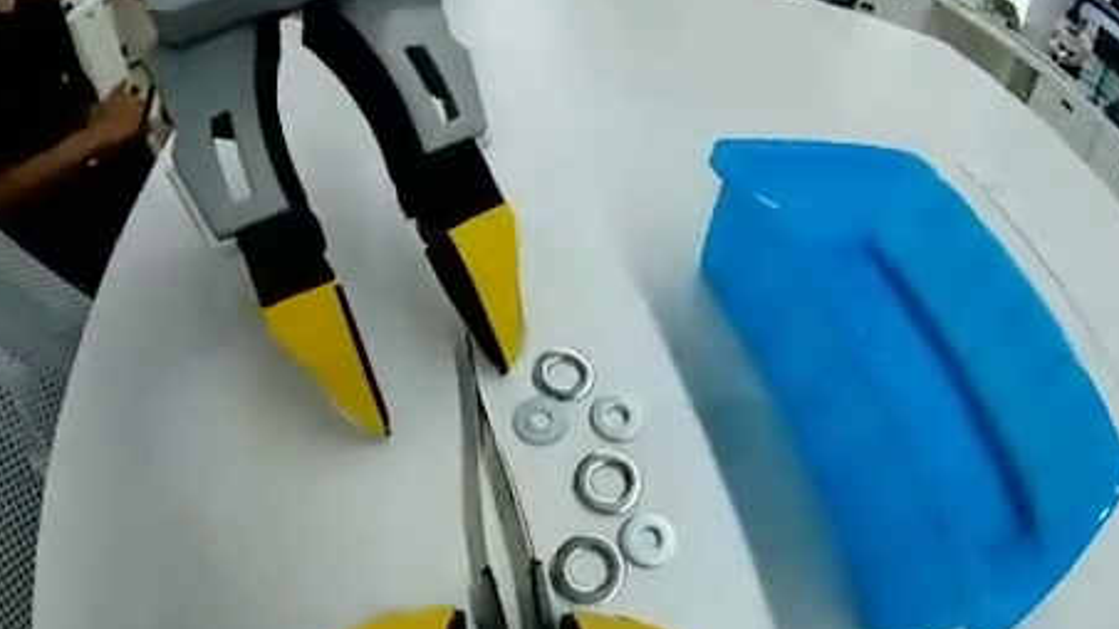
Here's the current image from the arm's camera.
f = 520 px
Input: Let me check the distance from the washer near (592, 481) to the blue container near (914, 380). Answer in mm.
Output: Estimated: 136 millimeters.
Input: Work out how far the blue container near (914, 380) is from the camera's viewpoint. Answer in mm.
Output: Close to 160 millimeters.
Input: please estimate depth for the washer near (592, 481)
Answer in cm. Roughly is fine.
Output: About 14 centimeters from the camera.
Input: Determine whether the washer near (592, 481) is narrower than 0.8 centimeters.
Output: No
